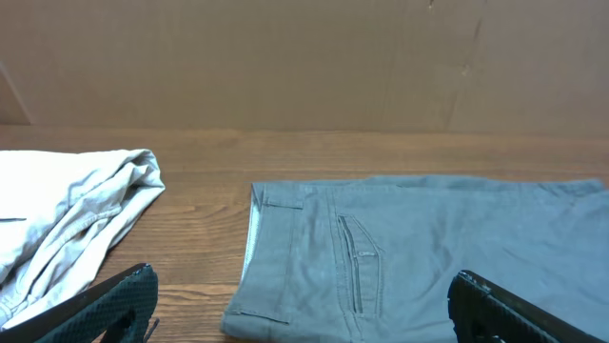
Q1. side-to-side offset of the grey shorts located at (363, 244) from fingertips
I need it in cm.
A1. Right by 6.5 cm

Q2. How far ahead, along the approach direction, is the grey shorts from the gripper fingers in cm?
A2. 20.5 cm

